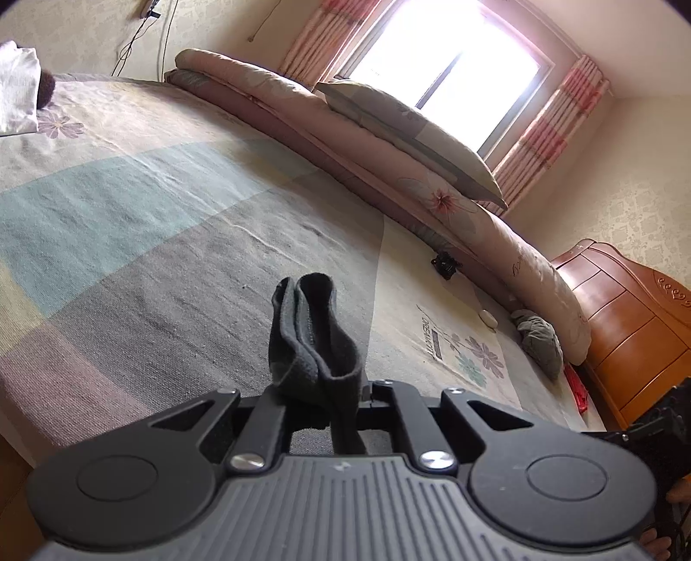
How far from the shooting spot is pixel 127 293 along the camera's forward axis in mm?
211

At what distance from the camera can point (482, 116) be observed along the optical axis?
226.0cm

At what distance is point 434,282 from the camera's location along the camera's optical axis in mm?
713

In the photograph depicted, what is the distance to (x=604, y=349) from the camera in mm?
1027

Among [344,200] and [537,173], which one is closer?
[344,200]

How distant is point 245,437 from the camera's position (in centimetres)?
6.7

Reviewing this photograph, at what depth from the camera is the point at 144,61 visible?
109.8cm

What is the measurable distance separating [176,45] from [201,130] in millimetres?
1352

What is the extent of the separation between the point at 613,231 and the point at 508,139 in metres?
1.19

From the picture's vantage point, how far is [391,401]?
0.300 ft

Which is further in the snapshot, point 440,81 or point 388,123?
point 440,81

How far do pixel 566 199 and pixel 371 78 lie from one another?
1874 mm

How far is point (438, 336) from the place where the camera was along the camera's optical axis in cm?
50.4

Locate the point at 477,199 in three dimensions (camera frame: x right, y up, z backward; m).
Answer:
(0.450, 0.307, -0.978)

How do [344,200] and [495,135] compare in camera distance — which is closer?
[344,200]

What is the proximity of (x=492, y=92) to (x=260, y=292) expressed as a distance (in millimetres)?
2841

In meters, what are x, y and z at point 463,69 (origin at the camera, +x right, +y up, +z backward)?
(1.015, 1.868, -2.094)
